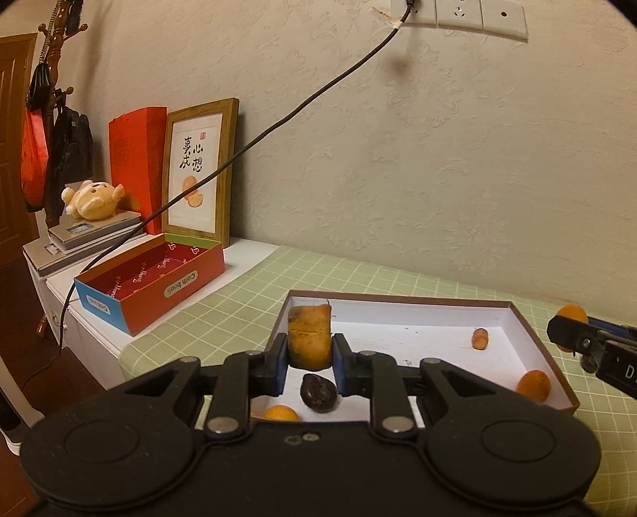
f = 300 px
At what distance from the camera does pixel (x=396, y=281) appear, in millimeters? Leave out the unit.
505

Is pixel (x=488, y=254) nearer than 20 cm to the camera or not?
Nope

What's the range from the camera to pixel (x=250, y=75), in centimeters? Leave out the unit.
55.8

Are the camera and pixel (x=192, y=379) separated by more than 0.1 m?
Nope

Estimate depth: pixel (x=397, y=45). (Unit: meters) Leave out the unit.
0.411

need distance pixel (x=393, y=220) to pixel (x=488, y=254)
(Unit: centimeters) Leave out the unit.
19.9

